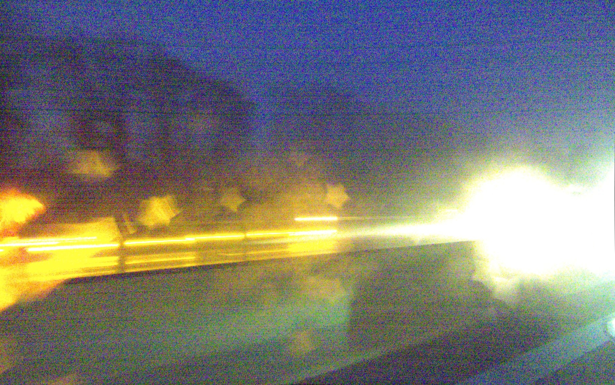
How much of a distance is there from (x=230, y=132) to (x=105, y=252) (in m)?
28.2

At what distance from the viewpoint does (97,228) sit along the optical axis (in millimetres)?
12196

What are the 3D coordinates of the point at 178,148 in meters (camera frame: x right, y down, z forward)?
(-15.43, -5.17, 36.98)

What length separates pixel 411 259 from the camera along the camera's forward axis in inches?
143

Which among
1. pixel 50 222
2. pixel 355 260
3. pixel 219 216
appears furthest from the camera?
pixel 219 216

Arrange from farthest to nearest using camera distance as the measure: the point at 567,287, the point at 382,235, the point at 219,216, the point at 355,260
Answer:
1. the point at 382,235
2. the point at 219,216
3. the point at 567,287
4. the point at 355,260

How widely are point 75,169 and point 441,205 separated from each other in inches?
1927

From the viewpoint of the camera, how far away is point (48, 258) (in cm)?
1130

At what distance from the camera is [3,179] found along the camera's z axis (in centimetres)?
1085

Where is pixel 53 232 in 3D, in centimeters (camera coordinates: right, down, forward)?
(-933, 132, 1147)

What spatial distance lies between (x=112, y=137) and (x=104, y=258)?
37.0 meters

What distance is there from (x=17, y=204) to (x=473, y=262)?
46.5ft

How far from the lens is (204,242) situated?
14294 mm

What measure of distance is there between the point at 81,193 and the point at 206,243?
5111 millimetres

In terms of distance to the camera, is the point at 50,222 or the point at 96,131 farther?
the point at 96,131

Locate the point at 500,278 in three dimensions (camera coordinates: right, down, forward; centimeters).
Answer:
(270, 113, 446)

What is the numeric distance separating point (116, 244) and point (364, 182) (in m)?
37.8

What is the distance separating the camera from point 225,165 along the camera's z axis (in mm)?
39163

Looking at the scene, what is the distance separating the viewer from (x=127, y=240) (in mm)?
12714

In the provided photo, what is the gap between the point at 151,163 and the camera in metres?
35.6

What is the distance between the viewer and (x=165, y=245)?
13.4 meters

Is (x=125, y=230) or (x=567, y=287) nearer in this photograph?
(x=567, y=287)
